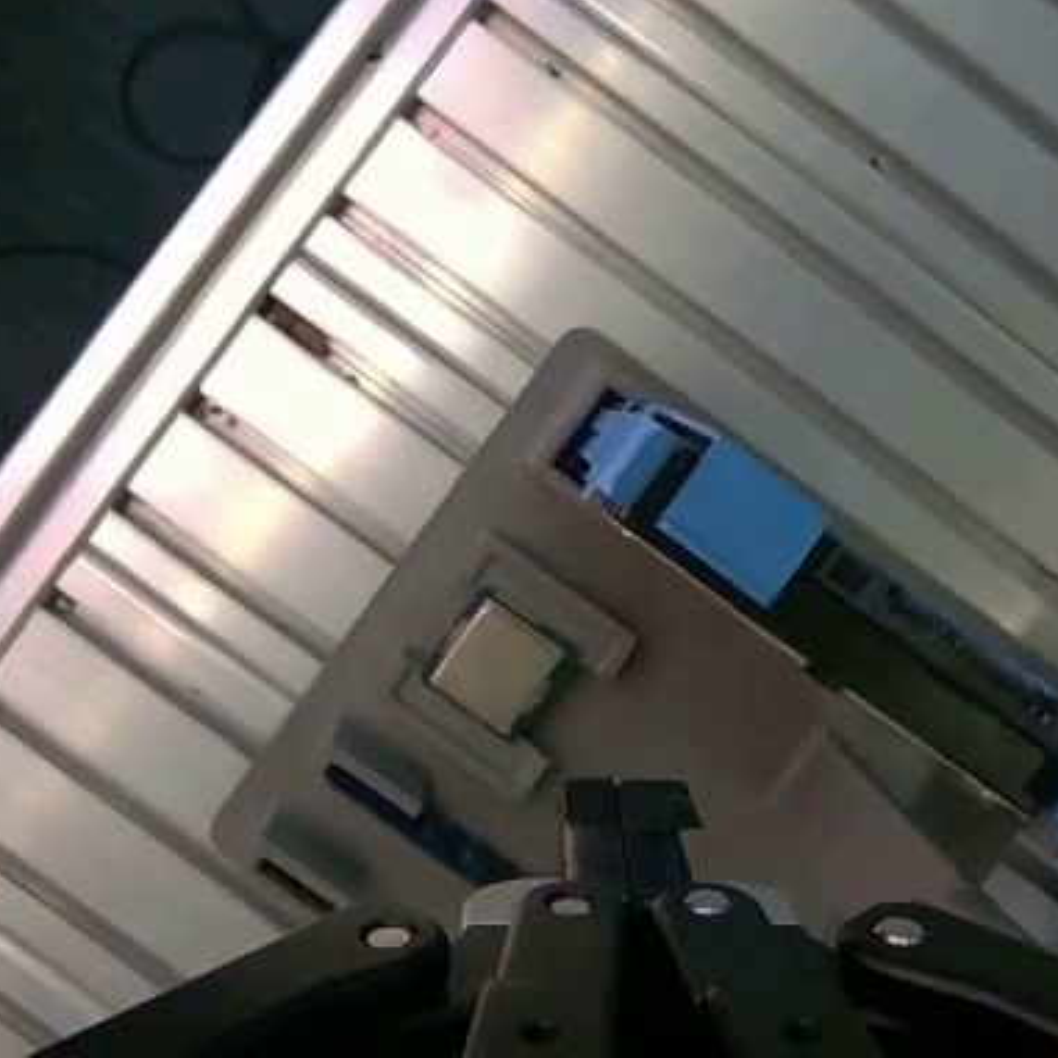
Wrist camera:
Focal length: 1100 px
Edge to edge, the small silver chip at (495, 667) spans 3.2 centimetres.
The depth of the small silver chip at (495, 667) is 34.3 centimetres.
